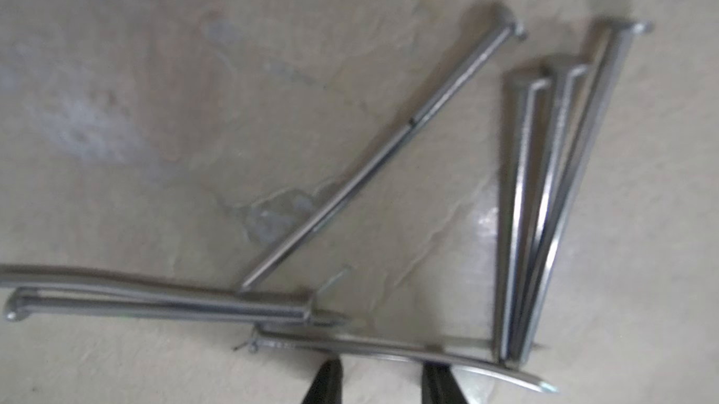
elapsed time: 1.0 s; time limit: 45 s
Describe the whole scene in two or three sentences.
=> Several long silvery nails lie scattered on a pale, grey-beige surface, some bunched together and one lying apart at a diagonal. Two dark gripper tips poke in at the bottom edge. The picture is slightly blurry.
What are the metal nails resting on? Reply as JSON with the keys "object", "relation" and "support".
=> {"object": "metal nails", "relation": "on", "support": "pale grey-beige surface"}
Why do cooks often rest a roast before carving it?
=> So it keeps more of its juices
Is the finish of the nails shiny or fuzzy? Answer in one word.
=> Shiny
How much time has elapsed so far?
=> The elapsed time is 1.0 s.
